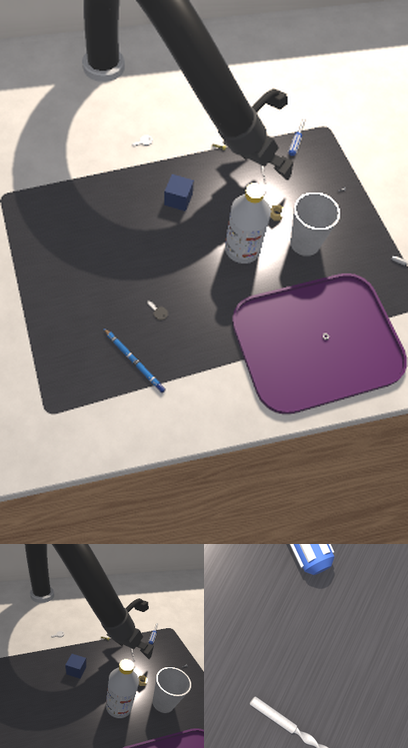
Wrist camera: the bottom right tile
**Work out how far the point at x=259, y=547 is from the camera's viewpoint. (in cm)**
13.6 cm

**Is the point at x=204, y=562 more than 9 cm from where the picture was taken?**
Yes

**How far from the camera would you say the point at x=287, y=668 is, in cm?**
13.9 cm

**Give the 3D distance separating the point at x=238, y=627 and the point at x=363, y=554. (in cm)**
7.0 cm

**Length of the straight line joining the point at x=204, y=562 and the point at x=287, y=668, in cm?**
5.8 cm

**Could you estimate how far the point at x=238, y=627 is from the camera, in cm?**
13.4 cm

